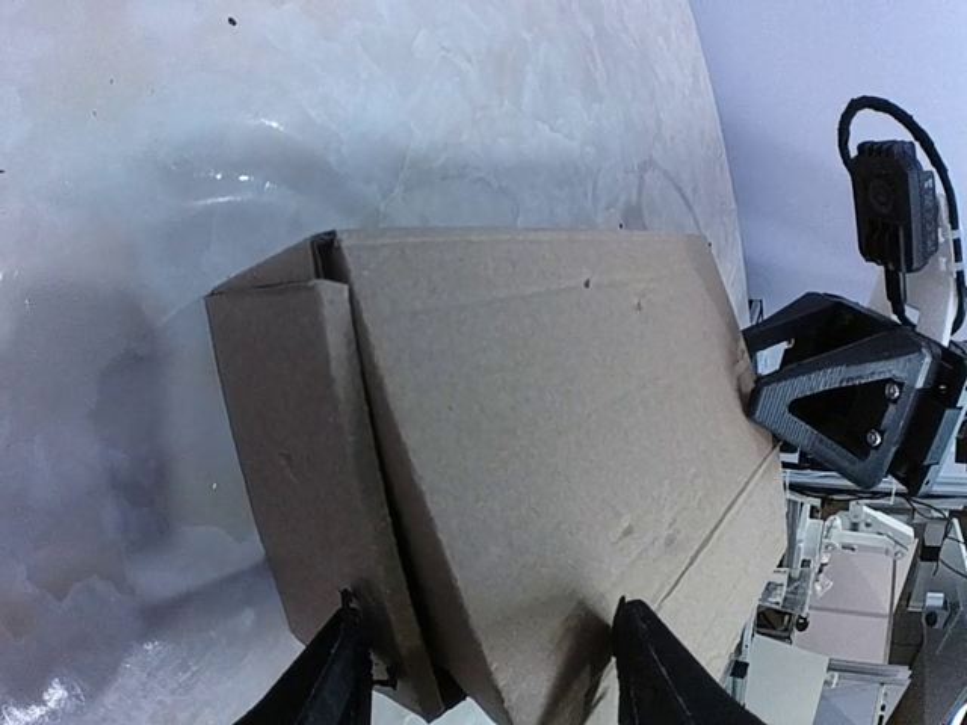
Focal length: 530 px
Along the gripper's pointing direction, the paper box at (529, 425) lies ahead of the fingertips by 2.0 cm.
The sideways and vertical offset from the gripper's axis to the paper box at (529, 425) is 0.7 cm to the right and 3.4 cm up.
